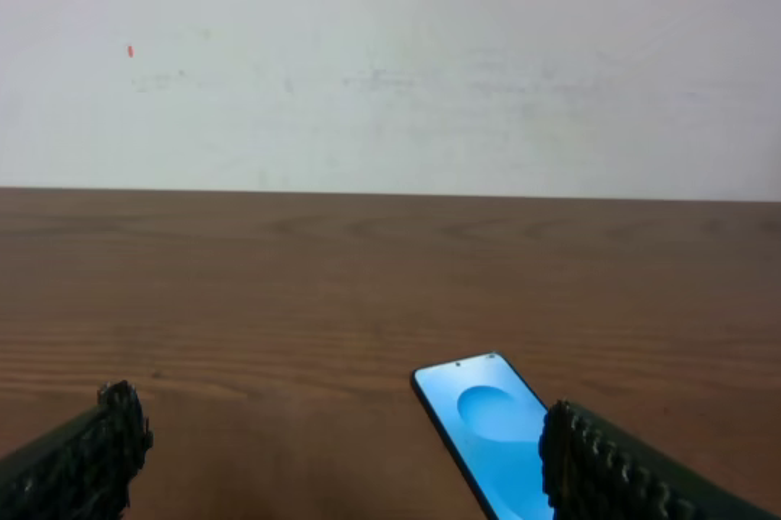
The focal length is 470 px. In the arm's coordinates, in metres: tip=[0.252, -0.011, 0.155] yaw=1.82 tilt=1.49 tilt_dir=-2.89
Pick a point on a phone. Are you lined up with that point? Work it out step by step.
Phone: at (492, 442)
Going straight down, the gripper lands: below the image
Gap right in the image ≈ 0.099 m
Gap up in the image ≈ 0.125 m
Image right, in the arm's axes = (cos(yaw), sin(yaw)) = (cos(1.82), sin(1.82)) = (-0.247, 0.969)
Image up, in the arm's axes = (-sin(yaw), cos(yaw)) = (-0.969, -0.247)
Move = gap right × image right + gap up × image up = 0.099 × (-0.247, 0.969) + 0.125 × (-0.969, -0.247) = (-0.146, 0.065) m
Target = tip + move = (0.252, -0.011) + (-0.146, 0.065) = (0.106, 0.054) m
Distance to move = √((-0.146)² + 0.065²) = 0.160 m
Lined up (within 0.02 m)? 0.160 ≥ 0.02, so no
